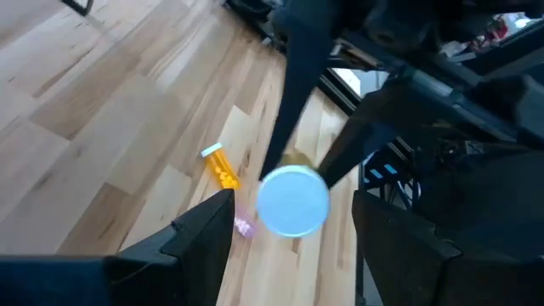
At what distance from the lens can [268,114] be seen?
468 mm

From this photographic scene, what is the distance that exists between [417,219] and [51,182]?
0.942 ft

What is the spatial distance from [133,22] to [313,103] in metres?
0.349

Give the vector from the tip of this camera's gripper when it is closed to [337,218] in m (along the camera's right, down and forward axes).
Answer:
(0.102, 0.093, 0.378)

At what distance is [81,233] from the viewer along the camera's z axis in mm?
241

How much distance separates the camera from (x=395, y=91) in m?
0.137

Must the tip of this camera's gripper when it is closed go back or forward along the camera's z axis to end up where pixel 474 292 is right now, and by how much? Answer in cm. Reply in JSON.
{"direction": "back", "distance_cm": 5.9}

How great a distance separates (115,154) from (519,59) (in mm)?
624

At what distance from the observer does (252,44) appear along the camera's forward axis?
512 mm

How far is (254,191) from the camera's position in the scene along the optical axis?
388 mm

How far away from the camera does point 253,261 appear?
345 millimetres

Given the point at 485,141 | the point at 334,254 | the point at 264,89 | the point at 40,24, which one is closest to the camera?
the point at 485,141

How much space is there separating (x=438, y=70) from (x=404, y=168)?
2.212 feet

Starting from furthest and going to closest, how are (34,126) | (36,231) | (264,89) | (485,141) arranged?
(264,89) > (34,126) > (36,231) > (485,141)

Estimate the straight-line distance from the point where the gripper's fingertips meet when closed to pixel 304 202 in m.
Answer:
0.006

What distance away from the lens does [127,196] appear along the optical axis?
276 millimetres

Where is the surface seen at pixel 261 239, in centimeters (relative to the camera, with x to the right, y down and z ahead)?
(-1.6, 11.1, 36.6)

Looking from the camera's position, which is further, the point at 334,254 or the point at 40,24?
the point at 334,254

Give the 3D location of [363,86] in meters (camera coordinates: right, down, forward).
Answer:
(0.234, -0.180, 0.717)

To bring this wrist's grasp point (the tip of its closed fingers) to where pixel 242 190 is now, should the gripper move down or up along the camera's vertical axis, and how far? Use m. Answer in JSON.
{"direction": "down", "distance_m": 0.029}

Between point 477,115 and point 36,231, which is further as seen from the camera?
point 36,231

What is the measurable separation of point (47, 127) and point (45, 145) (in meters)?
0.019

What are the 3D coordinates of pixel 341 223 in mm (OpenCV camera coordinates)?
(120, 122, 490)

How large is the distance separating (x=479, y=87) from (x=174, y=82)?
335 millimetres

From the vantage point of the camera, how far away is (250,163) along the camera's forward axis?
0.401m

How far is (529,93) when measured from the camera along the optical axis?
124 millimetres

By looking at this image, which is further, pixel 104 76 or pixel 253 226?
pixel 253 226
